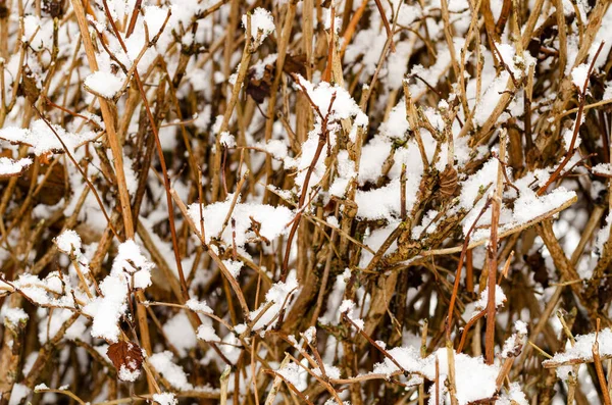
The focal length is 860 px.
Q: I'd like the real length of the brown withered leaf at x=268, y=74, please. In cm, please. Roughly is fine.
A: about 5 cm
